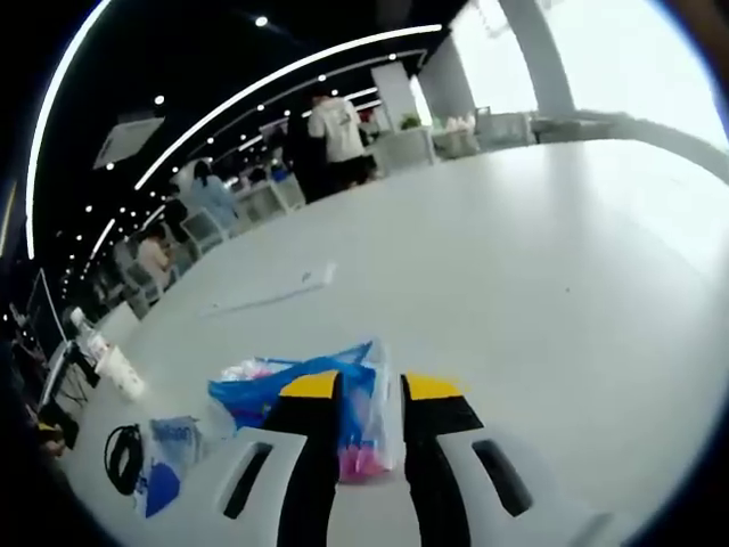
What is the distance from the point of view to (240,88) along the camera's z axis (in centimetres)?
273.6

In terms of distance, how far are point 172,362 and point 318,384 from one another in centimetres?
36.6

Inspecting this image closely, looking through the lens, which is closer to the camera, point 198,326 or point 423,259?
point 423,259

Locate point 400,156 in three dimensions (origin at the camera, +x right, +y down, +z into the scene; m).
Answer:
(0.251, -0.903, 1.784)

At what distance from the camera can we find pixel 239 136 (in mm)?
4355

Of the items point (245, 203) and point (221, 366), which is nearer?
point (221, 366)

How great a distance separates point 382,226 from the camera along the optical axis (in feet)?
1.432

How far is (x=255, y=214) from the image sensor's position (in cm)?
214.7

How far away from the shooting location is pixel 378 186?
75.2 centimetres

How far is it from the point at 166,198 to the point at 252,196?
5.661 ft

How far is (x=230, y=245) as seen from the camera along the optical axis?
85.8 centimetres

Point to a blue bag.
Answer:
(256, 394)

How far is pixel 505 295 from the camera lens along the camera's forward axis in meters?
0.194

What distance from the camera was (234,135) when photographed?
4.266 m

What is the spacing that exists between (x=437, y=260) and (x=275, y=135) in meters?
3.092

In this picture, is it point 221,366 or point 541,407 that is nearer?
point 541,407

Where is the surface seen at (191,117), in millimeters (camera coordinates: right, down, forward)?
(-3084, -2637, 2725)

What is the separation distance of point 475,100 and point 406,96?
1849mm
